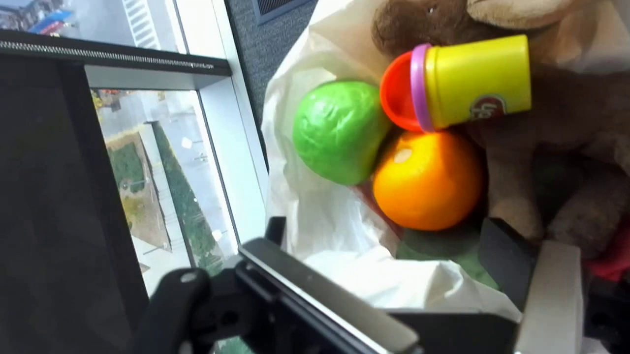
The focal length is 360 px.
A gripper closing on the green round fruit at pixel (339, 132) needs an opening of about 7 cm.
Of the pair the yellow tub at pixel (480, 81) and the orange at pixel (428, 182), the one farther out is the orange.
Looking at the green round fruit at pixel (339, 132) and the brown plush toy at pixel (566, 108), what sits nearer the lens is the brown plush toy.
